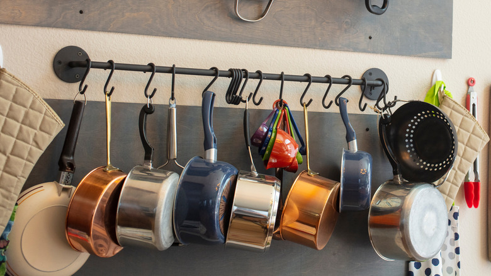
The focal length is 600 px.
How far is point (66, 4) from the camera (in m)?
1.325
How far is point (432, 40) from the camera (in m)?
1.572
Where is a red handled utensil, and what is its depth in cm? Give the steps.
Location: (476, 183)
Edge pixels: (471, 77), (471, 207)
Apparent size = 207 − 77 = 130 px
Real size ≈ 33.5 cm
Depth = focal length × real size ÷ apparent size = 600 × 33.5 ÷ 130 = 154.6 cm
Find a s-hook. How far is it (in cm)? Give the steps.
Location: (83, 78)
Edge pixels: (80, 94), (90, 58)
Apparent size = √((90 − 80)² + (94 − 58)²) = 37 px
Real size ≈ 7.9 cm
Depth = focal length × real size ÷ apparent size = 600 × 7.9 ÷ 37 = 128.1 cm
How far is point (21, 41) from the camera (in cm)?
130.3
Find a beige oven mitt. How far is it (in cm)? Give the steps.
Location: (466, 146)
Edge pixels: (449, 209), (464, 107)
Apparent size = √((464 − 449)² + (209 − 107)²) = 103 px
Real size ≈ 25.7 cm
Depth = focal length × real size ÷ apparent size = 600 × 25.7 ÷ 103 = 149.7 cm
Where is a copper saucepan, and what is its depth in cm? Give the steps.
Location: (95, 207)
Edge pixels: (89, 252), (109, 96)
Apparent size = √((109 − 89)² + (252 − 96)²) = 157 px
Real size ≈ 31.6 cm
Depth = focal length × real size ÷ apparent size = 600 × 31.6 ÷ 157 = 120.8 cm
